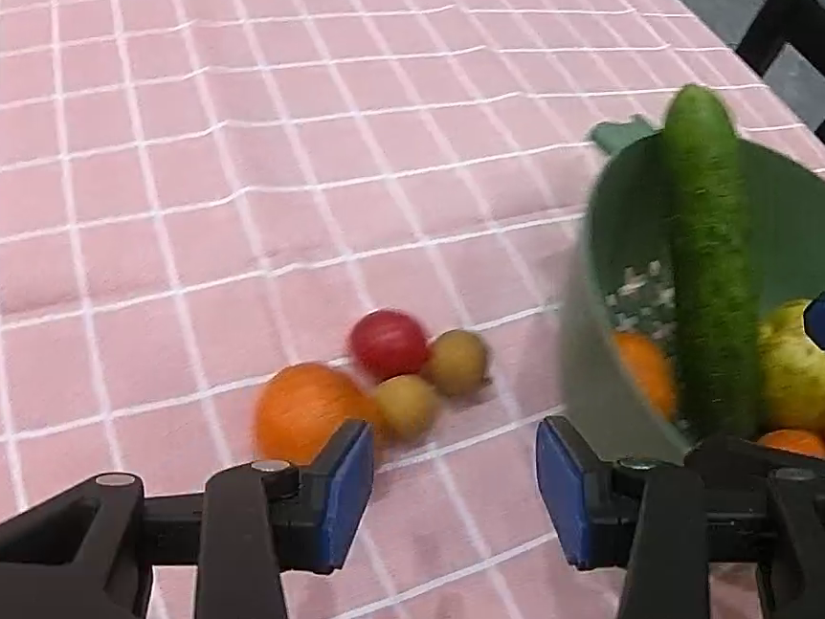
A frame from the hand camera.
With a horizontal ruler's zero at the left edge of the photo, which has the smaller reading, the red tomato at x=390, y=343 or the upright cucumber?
the red tomato
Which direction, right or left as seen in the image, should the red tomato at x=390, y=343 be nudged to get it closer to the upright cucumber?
right
